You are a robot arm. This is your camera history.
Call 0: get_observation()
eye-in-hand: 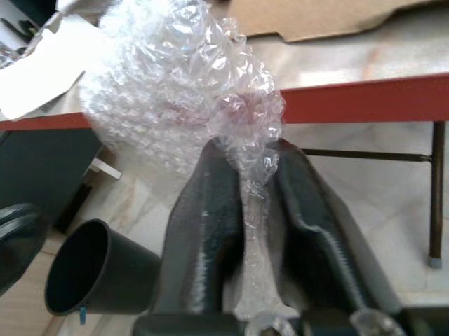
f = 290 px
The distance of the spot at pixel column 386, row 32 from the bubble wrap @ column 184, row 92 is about 8.1 centimetres.
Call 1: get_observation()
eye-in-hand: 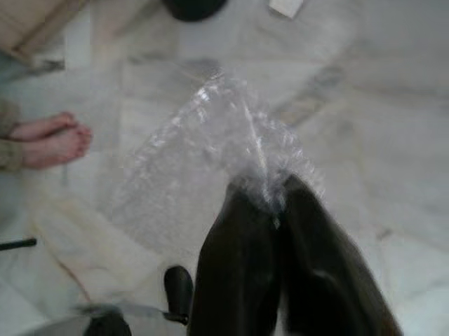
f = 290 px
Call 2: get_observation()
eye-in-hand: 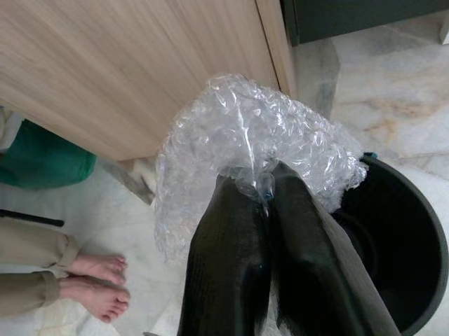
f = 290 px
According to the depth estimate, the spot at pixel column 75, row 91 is 54.0 centimetres from the camera.
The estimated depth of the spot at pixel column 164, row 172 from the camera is 12.9 centimetres.
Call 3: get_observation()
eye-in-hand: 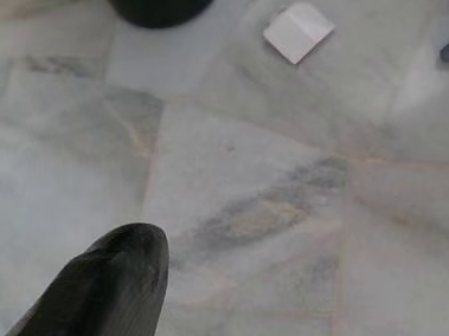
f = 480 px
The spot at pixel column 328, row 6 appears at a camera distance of 89.8 centimetres.
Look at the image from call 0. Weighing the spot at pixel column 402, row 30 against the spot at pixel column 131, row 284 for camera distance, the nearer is the spot at pixel column 402, row 30.
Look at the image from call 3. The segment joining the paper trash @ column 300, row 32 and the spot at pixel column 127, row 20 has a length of 33.0 centimetres.
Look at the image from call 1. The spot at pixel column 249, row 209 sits 6.9 centimetres from the camera.
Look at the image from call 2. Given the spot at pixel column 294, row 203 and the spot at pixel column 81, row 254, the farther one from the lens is the spot at pixel column 81, row 254.
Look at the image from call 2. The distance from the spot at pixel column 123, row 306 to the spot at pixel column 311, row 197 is 87.1 centimetres.
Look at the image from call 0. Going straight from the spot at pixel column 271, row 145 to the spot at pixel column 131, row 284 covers 92.8 centimetres.
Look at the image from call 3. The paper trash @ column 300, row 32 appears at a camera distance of 87.7 centimetres.
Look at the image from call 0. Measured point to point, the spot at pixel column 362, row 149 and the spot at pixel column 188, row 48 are 92.3 centimetres apart.
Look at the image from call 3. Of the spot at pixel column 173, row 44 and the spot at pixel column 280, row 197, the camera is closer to the spot at pixel column 280, row 197.
